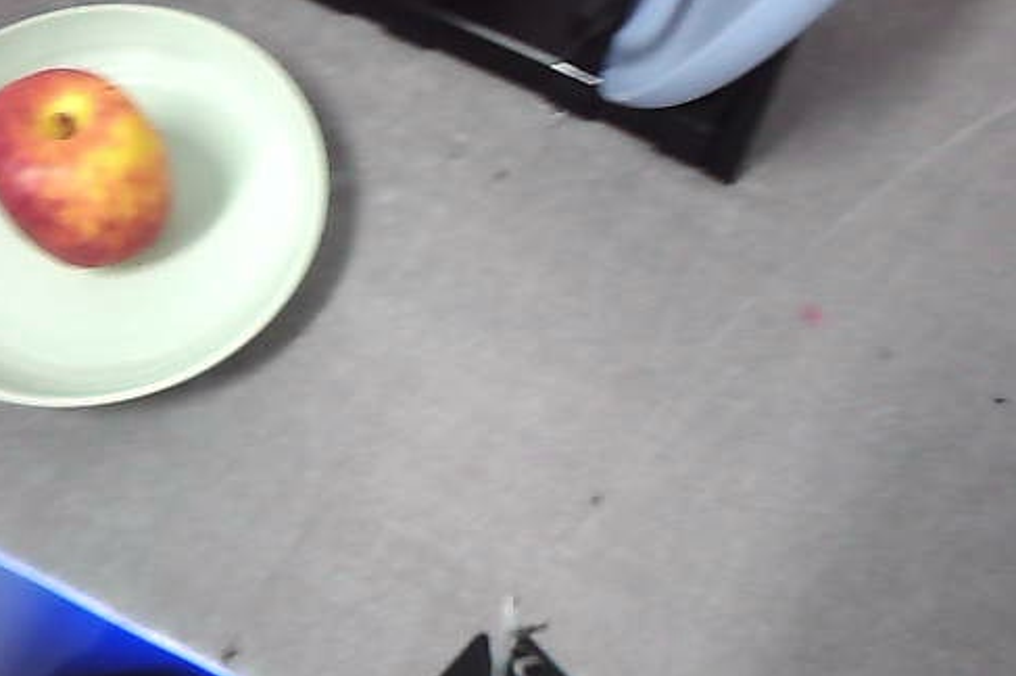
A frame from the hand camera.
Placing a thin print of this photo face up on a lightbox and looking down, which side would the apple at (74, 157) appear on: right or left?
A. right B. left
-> B.
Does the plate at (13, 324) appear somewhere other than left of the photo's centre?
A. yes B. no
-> B.
